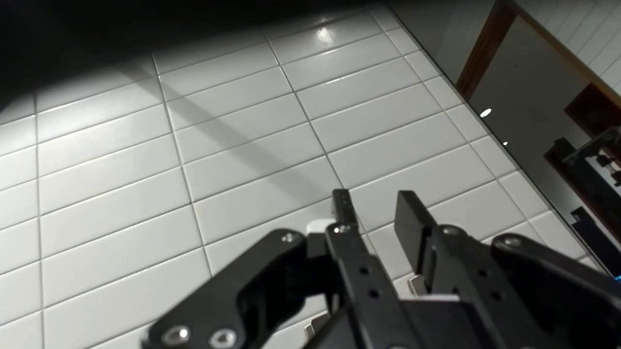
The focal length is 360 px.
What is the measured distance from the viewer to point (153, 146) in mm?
632

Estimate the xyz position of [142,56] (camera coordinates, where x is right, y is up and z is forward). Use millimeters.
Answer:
(-349, 247, 740)

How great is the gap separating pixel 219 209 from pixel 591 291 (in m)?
0.52

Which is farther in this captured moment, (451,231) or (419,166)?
(419,166)

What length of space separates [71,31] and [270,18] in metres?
0.44

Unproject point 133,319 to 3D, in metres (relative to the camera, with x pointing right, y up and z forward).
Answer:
(-0.246, -0.200, 0.494)

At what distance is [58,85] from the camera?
71.1cm

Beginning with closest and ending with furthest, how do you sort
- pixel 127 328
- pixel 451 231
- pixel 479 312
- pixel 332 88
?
pixel 479 312, pixel 451 231, pixel 127 328, pixel 332 88

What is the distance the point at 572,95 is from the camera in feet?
5.32

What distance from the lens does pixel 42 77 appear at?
72.4 centimetres

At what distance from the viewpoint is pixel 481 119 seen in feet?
2.02

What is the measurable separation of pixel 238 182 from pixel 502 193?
422mm

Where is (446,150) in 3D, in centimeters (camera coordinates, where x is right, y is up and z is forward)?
(22.6, 4.0, 59.5)

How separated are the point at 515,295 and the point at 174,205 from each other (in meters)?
0.56

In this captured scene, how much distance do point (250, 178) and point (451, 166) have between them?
0.33 m

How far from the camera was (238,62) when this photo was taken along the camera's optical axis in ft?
2.36

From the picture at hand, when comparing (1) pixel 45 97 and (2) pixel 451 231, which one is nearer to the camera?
(2) pixel 451 231

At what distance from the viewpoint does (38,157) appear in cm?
63.2

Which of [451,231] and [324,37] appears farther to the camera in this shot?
[324,37]

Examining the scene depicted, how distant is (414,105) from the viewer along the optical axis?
64.3cm

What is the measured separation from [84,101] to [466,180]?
2.340 ft

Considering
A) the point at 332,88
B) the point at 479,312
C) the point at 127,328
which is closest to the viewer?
the point at 479,312

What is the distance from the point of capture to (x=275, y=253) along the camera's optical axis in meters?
0.11
